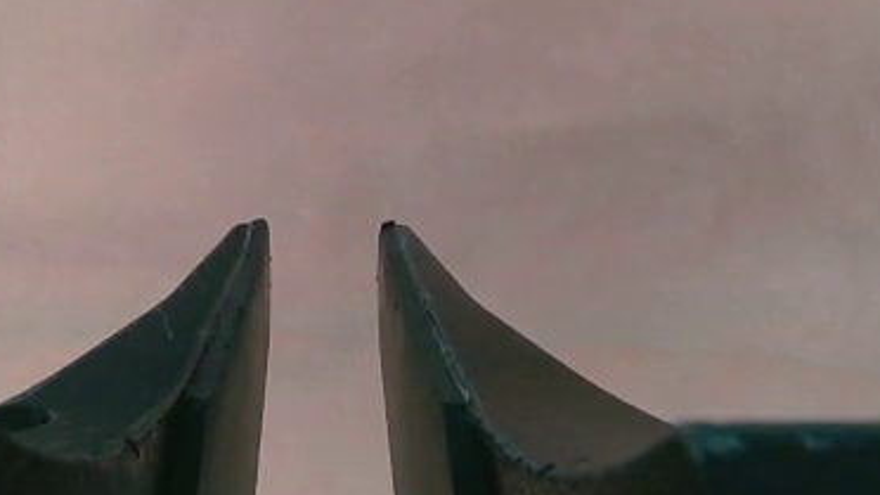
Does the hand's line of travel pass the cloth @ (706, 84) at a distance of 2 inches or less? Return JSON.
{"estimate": false}

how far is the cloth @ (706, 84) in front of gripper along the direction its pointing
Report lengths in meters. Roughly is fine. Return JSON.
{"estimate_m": 0.04}

